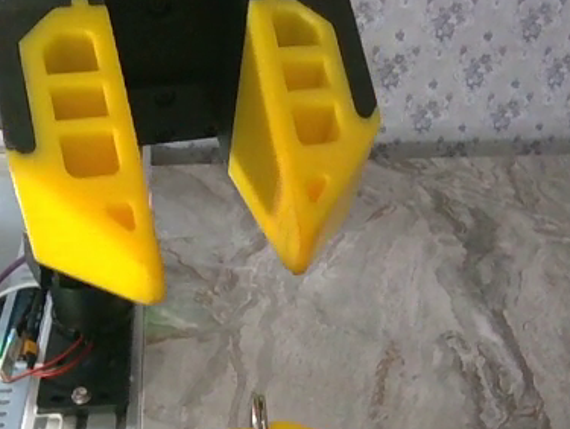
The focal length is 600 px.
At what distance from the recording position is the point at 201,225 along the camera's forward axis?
645mm

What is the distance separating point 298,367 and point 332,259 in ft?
0.480

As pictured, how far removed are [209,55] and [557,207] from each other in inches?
25.34

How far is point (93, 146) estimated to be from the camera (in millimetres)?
120

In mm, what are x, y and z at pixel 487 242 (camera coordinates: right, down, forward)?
(218, 31, 654)

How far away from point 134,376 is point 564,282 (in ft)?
1.419

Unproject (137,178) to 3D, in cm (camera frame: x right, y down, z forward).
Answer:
(-3.0, -0.7, 11.8)

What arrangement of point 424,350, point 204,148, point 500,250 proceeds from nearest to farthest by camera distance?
point 424,350 → point 500,250 → point 204,148

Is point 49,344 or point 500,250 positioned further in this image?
point 500,250

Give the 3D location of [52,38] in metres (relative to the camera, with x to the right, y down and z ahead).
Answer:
(-0.049, -0.037, 0.125)

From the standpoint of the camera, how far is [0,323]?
0.516 meters

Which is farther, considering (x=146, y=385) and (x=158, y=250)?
(x=146, y=385)

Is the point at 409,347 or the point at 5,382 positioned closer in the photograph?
the point at 5,382

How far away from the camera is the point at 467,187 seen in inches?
29.09

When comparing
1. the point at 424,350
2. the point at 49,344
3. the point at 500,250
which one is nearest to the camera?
the point at 49,344

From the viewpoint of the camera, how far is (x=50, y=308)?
20.72 inches

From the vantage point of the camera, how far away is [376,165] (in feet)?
2.521

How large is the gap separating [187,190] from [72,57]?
57.2 cm

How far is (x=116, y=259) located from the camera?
0.114 m

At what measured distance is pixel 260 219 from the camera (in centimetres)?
15.2

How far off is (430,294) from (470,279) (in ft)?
0.170

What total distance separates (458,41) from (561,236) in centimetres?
27.4

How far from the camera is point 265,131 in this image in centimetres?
13.7
